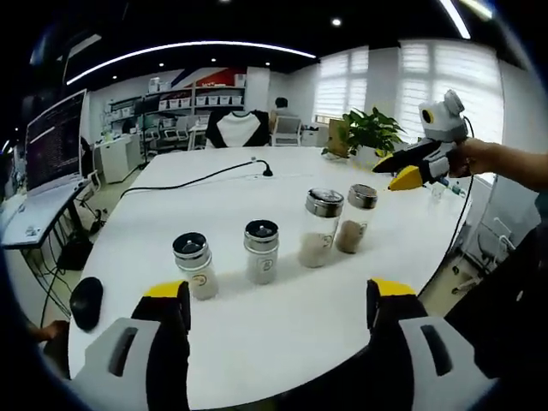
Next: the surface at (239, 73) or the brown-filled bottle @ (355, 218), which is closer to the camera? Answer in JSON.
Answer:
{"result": "brown-filled bottle @ (355, 218)"}
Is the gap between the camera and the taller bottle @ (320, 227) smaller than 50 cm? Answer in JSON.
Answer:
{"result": true}
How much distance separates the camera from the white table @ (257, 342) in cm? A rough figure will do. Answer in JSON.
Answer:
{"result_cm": 16}
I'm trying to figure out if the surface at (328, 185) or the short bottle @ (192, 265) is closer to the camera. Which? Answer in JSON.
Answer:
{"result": "short bottle @ (192, 265)"}
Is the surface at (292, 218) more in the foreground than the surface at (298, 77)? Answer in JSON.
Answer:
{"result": true}
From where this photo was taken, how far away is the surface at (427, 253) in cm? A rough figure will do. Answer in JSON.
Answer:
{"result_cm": 31}
